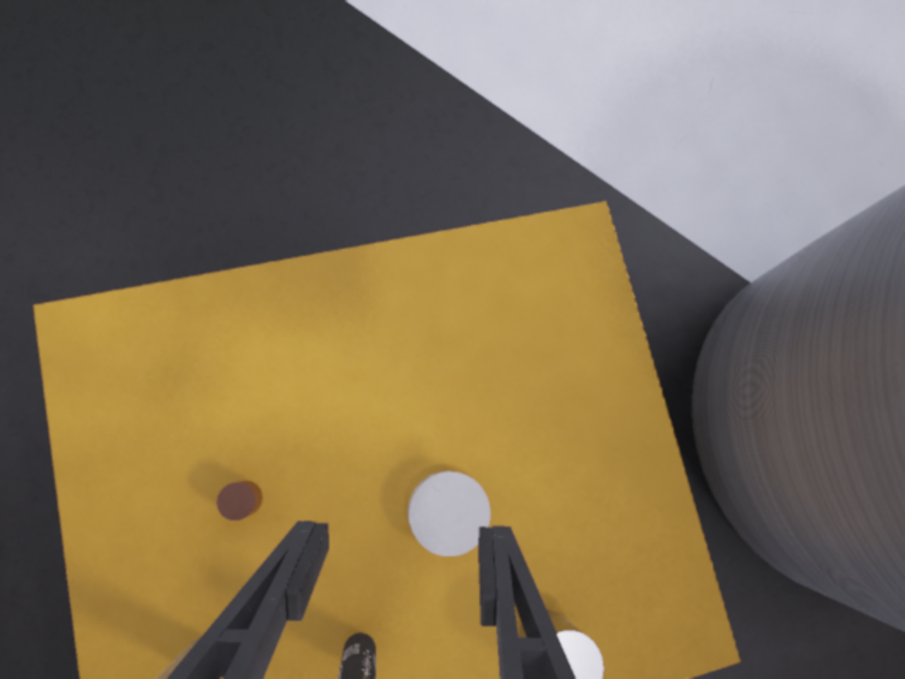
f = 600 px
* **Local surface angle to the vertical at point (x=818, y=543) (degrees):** 4
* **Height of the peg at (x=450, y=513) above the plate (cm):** 0.8
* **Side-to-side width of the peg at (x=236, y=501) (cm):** 1.0
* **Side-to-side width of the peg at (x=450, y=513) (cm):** 2.2
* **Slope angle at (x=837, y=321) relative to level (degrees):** 87
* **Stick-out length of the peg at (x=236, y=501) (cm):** 1.0
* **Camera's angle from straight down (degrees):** 13
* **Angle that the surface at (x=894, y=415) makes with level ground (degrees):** 87
